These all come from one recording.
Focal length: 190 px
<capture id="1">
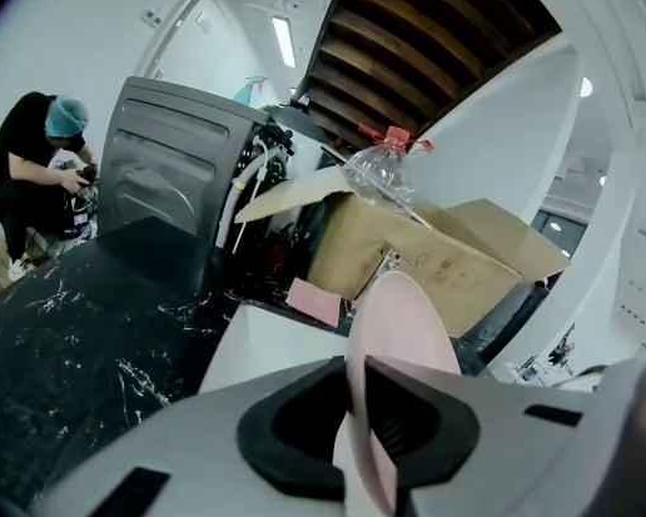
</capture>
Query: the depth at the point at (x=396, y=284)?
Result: 17 cm
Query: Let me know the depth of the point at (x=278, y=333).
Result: 29 cm
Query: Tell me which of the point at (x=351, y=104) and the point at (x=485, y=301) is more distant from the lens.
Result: The point at (x=351, y=104)
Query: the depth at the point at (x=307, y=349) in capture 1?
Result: 28 cm
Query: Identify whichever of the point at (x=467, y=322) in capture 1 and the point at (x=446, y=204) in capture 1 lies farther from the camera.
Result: The point at (x=446, y=204) in capture 1
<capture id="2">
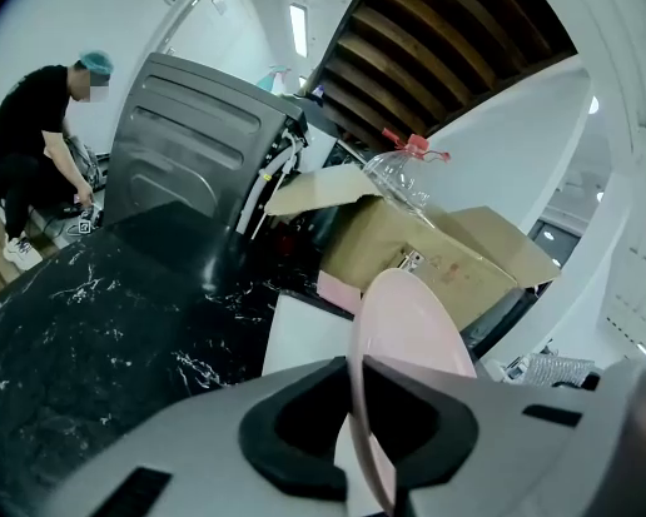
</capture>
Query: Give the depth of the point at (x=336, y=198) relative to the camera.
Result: 37 cm
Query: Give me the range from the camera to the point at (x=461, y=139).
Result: 123 cm
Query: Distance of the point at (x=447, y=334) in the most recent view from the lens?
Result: 18 cm
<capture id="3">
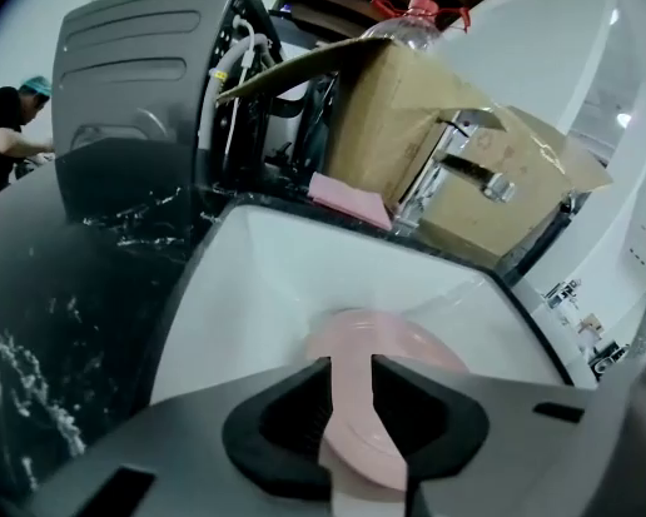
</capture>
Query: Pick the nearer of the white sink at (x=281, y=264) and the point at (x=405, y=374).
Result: The point at (x=405, y=374)
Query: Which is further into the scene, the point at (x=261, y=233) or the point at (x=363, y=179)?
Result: The point at (x=363, y=179)
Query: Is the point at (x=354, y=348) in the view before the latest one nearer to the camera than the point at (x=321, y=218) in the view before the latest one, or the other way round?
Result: The point at (x=354, y=348) in the view before the latest one
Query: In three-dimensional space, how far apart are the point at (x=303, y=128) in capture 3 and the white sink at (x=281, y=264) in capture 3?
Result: 127 cm
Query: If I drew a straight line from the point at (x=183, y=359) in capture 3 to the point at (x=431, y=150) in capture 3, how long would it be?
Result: 31 cm
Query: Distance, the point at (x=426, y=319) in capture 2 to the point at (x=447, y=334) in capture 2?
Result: 3 cm
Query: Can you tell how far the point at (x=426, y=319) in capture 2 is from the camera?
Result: 19 cm
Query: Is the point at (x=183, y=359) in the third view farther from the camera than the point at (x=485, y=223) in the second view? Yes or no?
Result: No
